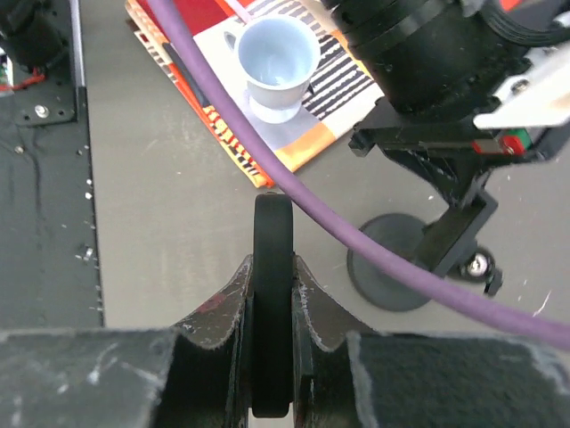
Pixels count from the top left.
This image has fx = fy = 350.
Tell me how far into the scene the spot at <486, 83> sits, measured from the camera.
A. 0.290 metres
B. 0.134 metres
B
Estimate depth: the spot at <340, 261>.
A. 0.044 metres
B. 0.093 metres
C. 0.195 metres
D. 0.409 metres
D
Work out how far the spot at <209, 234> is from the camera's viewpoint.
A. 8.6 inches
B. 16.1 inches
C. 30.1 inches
B
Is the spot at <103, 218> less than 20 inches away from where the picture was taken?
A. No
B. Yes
B
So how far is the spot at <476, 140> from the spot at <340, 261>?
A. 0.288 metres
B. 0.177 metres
A
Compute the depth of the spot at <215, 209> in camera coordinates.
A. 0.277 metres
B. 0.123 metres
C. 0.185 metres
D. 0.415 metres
D
